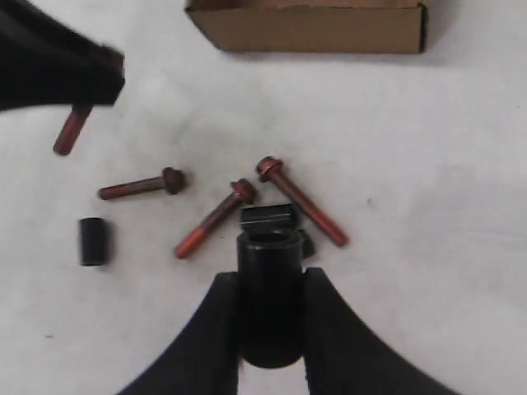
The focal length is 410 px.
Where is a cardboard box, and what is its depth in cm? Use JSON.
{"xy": [374, 26], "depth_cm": 22.6}
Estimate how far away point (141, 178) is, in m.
0.271
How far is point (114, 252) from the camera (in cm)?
26.8
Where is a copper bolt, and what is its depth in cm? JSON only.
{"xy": [269, 166], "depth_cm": 24.1}
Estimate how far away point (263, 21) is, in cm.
24.2
